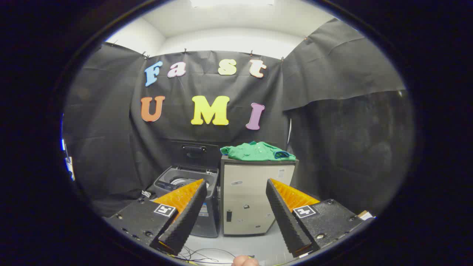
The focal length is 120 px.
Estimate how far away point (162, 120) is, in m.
1.01
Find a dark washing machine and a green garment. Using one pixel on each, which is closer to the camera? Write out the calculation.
Dark washing machine: pixel (196, 156), depth ~ 80.9 cm
Green garment: pixel (248, 152), depth ~ 63.8 cm
Compare the depths: 63.8 < 80.9
Closer: green garment
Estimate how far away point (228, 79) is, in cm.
105.7
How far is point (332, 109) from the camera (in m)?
0.56
